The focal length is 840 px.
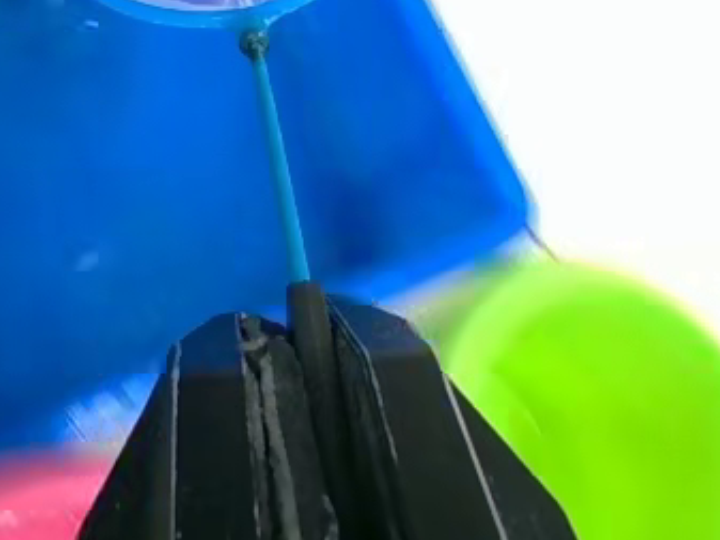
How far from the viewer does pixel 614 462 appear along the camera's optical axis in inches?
9.97

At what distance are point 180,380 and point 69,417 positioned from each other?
0.118 m

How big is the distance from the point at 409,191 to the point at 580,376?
73 millimetres

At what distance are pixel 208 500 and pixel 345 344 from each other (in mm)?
23

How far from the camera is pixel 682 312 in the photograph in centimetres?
23.8

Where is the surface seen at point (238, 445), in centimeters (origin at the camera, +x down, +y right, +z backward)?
(1.4, -1.0, -6.5)

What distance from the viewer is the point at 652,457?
248mm

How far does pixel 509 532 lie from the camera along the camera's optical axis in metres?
0.063

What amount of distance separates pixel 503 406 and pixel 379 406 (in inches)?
7.64

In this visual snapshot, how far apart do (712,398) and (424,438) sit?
0.641 ft

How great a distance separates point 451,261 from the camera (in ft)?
0.765

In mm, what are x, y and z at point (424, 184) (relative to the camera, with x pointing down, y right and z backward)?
(-25, 18, -252)

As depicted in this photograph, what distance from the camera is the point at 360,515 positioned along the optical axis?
66 millimetres

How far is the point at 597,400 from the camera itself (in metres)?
0.254

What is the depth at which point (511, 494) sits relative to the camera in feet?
0.216

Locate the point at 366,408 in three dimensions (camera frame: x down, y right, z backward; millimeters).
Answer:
(11, 0, -70)

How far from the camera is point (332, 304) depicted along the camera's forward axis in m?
0.086
